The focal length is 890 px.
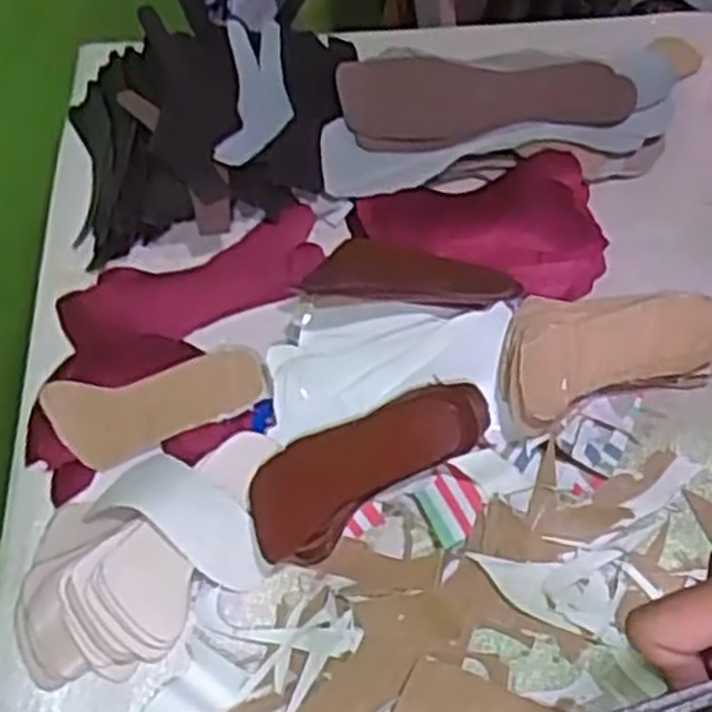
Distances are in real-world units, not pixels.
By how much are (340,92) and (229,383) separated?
0.888 ft

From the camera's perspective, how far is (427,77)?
823mm

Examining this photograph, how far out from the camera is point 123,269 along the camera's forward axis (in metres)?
0.840

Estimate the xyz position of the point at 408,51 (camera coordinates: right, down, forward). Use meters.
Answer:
(0.053, -0.271, 0.858)

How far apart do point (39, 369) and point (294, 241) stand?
0.794 feet

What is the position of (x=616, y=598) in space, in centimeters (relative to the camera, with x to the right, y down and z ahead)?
(19.2, 18.0, 62.6)

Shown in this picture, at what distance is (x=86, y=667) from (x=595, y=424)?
42.5 centimetres

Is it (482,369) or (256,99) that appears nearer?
(482,369)

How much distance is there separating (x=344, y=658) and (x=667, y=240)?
44.5 cm

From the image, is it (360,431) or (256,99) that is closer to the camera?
(360,431)

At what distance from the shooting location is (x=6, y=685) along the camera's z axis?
69.3cm

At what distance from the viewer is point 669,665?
0.887 feet

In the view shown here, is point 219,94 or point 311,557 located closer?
point 311,557

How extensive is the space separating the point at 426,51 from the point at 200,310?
31.4 centimetres

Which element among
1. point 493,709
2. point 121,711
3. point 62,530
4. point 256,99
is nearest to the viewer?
point 493,709

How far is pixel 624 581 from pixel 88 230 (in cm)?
54.7

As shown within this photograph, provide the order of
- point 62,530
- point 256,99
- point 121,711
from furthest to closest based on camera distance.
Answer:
point 256,99
point 62,530
point 121,711

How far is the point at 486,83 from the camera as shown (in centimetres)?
81.7

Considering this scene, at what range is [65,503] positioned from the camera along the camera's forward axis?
29.39 inches

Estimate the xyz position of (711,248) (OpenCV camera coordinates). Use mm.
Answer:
(310, -95, 758)

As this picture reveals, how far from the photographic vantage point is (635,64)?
31.97 inches

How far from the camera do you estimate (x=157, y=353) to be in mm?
796

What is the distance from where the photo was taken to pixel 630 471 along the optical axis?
67.2 cm
